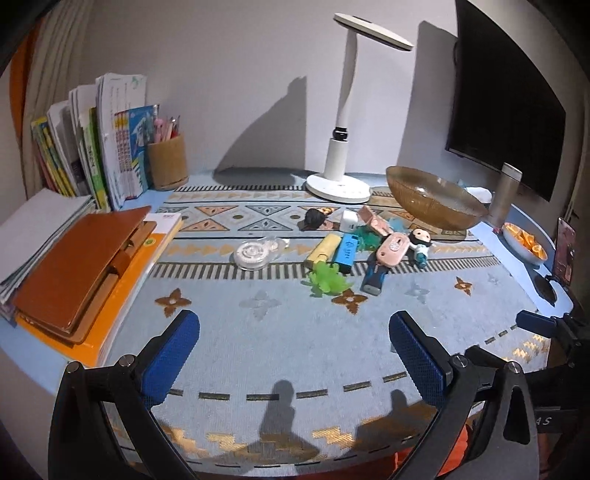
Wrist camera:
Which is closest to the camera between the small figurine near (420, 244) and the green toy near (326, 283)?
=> green toy
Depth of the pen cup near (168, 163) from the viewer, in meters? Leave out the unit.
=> 0.434
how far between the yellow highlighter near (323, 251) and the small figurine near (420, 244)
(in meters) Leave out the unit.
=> 0.160
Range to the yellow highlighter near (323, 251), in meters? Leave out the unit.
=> 0.297
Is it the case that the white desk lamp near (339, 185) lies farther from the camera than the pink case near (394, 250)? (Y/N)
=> Y.
